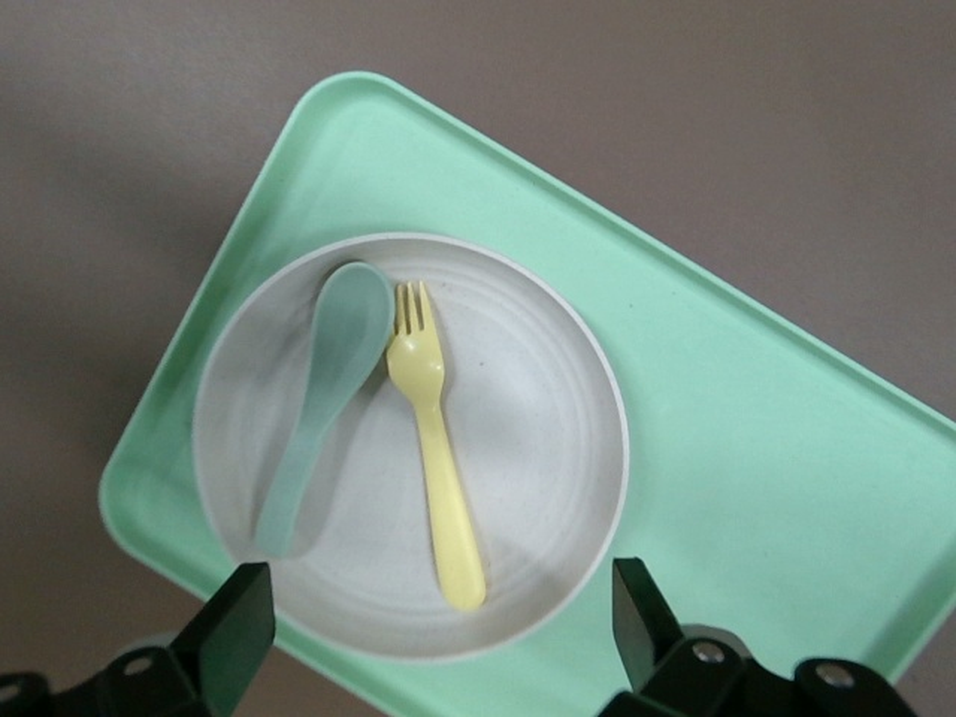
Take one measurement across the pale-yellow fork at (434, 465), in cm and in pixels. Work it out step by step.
Real span ≈ 15.7 cm
Endpoints: (400, 284), (462, 610)
Span in the image = √((462 − 400)² + (610 − 284)²) = 332 px
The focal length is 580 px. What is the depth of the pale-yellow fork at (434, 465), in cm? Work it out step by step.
Depth = focal length × real span ÷ span in the image = 580 × 15.7 ÷ 332 = 27.4 cm
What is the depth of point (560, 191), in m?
0.260
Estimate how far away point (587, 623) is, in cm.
28.6
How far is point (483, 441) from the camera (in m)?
0.279
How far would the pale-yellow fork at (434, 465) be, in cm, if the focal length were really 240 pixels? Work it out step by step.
Depth = focal length × real span ÷ span in the image = 240 × 15.7 ÷ 332 = 11.3 cm
